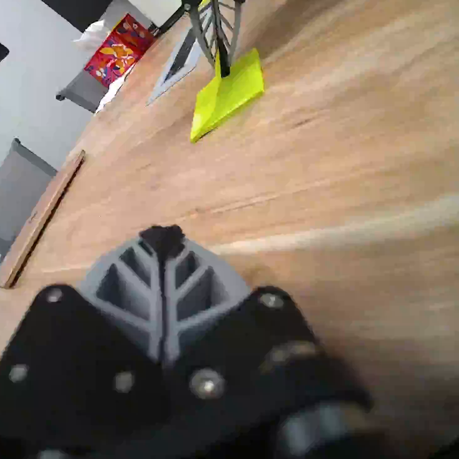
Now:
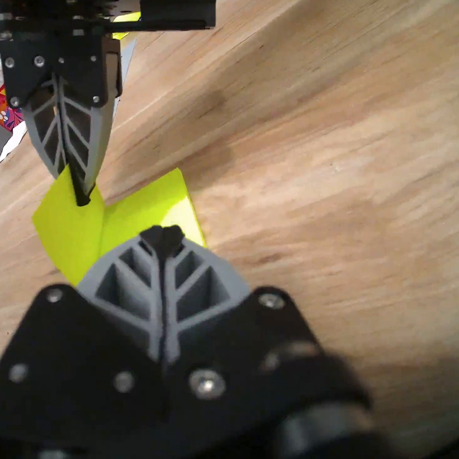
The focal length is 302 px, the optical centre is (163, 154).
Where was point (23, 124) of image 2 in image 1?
[120, 79]
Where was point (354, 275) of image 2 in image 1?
[362, 120]
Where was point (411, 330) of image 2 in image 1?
[398, 147]
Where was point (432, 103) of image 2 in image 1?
[439, 6]
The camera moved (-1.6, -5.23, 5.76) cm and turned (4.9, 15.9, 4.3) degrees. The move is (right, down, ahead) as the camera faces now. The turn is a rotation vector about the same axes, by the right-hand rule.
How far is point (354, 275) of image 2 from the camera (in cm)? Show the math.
Match in image 1: (362, 120)
Lens distortion: too large to triangulate
Estimated depth: about 10.1 cm
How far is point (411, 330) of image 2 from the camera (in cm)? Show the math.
Match in image 1: (398, 147)
Lens distortion: too large to triangulate
Estimated depth: about 7.8 cm
